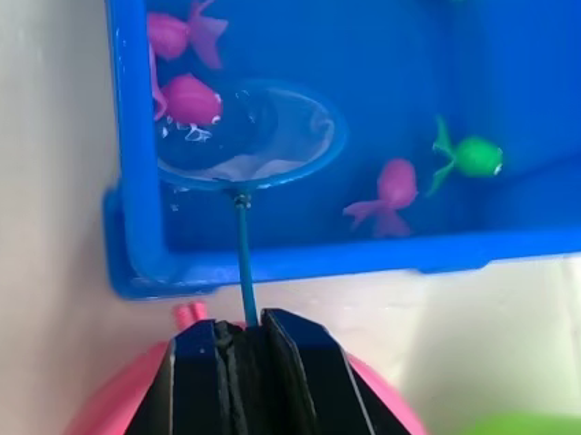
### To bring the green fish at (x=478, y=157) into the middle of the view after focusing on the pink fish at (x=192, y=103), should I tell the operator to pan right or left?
right

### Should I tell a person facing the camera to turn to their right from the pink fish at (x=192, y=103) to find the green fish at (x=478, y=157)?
no

